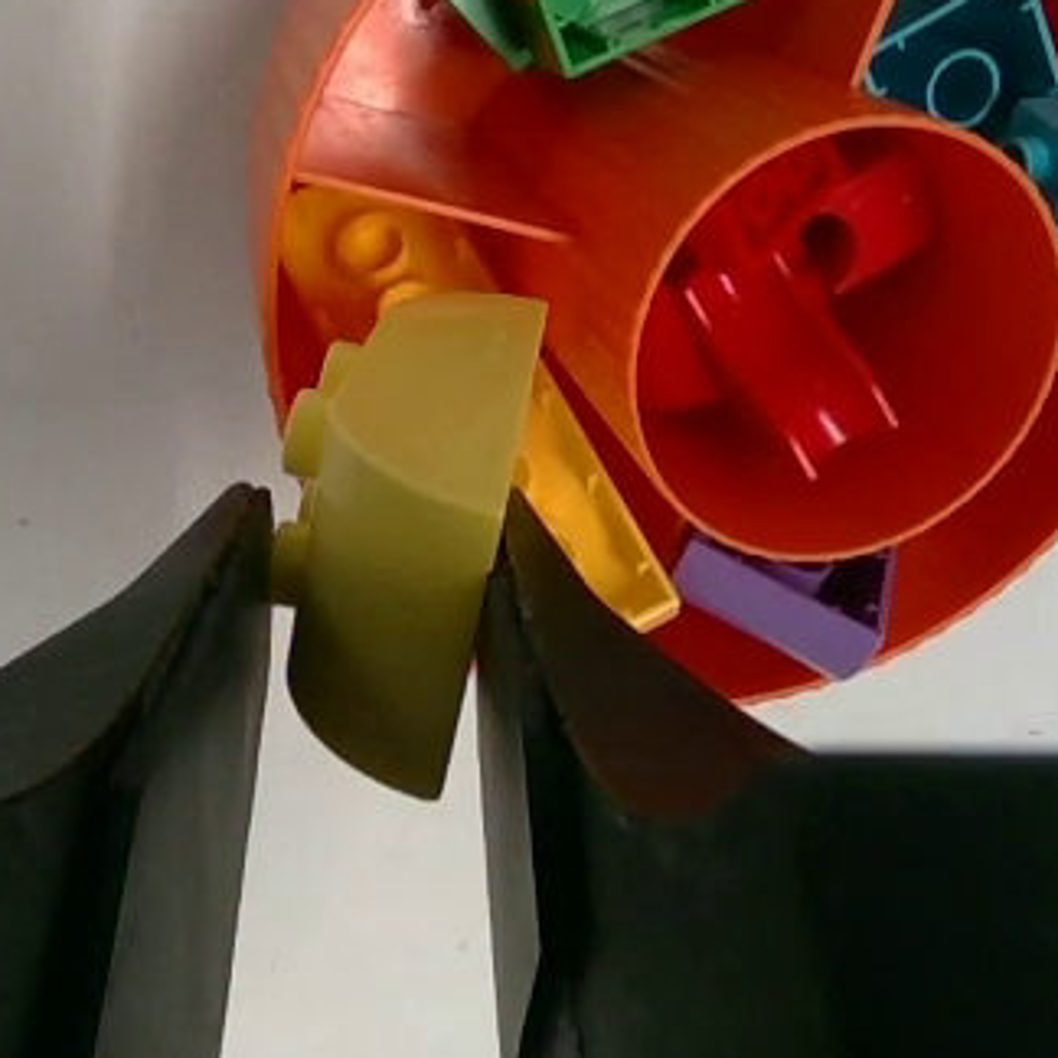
1. Is the purple lego near (808, 609) to the left or right of the yellow lego near (403, 442) in the image?
Right
2. If the robot picked up the purple lego near (808, 609) and carried it to the yellow lego near (403, 442), would that object end up farther from the camera or closer to it than where it started?
Closer
3. To get to the yellow lego near (403, 442), what vertical direction in the photo does the purple lego near (808, 609) need to move in?
Up
